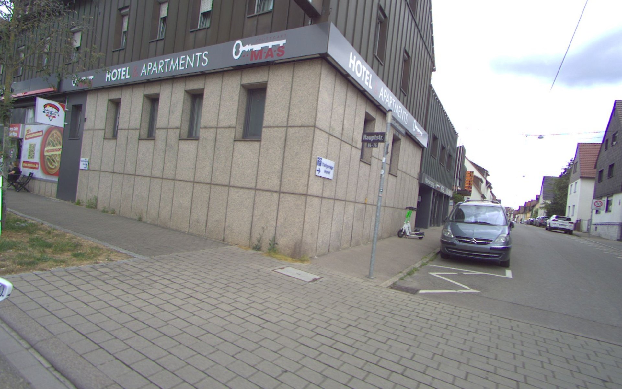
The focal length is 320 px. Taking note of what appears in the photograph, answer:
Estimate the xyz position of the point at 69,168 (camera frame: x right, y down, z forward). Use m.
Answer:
(-9.53, -1.30, 12.52)

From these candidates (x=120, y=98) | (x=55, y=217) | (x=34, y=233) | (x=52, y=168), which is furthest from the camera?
(x=52, y=168)

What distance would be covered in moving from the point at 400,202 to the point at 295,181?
273 inches

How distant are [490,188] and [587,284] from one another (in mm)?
75858

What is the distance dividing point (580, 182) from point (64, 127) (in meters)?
52.2

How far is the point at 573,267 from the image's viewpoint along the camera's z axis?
9.76m

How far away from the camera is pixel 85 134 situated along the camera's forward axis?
11938mm

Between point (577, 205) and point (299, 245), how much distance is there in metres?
48.2

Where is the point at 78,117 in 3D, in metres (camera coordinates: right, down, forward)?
(-9.43, -3.34, 12.89)

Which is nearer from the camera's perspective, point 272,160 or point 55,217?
point 272,160

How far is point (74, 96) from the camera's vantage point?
41.5ft

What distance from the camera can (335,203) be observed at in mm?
7871

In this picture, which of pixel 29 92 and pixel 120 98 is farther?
pixel 29 92

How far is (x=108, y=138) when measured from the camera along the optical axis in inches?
446

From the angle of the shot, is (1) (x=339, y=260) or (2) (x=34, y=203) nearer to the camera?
(1) (x=339, y=260)

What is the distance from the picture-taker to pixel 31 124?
48.5 feet

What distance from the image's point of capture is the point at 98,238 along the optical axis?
692cm

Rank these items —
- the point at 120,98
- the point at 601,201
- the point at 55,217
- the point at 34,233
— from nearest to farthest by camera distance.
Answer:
the point at 34,233
the point at 55,217
the point at 120,98
the point at 601,201

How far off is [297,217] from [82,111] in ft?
38.0

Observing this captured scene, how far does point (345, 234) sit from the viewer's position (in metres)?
8.61

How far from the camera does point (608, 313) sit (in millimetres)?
5482

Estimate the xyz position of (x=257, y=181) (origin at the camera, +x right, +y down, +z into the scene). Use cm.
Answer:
(-129, -50, 751)

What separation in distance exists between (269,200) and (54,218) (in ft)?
20.9
